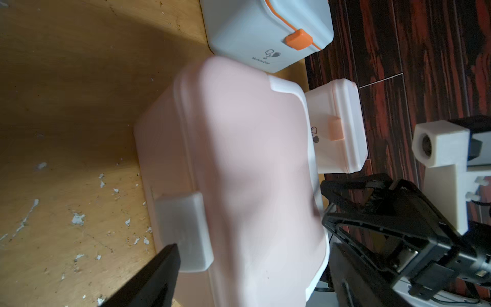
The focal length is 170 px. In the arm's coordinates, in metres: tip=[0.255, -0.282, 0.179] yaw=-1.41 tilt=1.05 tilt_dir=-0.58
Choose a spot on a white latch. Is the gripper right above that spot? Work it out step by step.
White latch: pixel (182, 231)
Where the gripper would land: (225, 246)
Error right in the picture ≈ -0.017 m
Error up in the picture ≈ 0.007 m
Picture right, in the arm's axes = (cos(yaw), sin(yaw)) = (cos(-1.41), sin(-1.41)) = (0.160, -0.987)
Picture up, in the arm's axes = (-sin(yaw), cos(yaw)) = (0.987, 0.160)
Move = error right * picture right + error up * picture up = -0.017 * (0.160, -0.987) + 0.007 * (0.987, 0.160) = (0.004, 0.018) m
Target = tip + move = (0.255, -0.282) + (0.004, 0.018) = (0.259, -0.264) m
Distance to move = sqrt(0.004^2 + 0.018^2) = 0.018 m
Lined up (within 0.02 m)? 0.018 < 0.02, so yes
